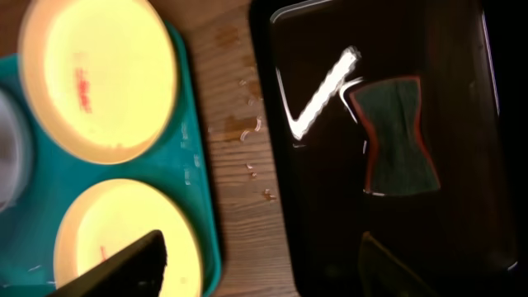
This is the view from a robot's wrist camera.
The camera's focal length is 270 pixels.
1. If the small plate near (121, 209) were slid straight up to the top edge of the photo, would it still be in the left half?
yes
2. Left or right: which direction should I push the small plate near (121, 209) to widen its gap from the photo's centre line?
left
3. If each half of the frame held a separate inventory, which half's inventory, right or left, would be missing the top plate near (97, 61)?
right
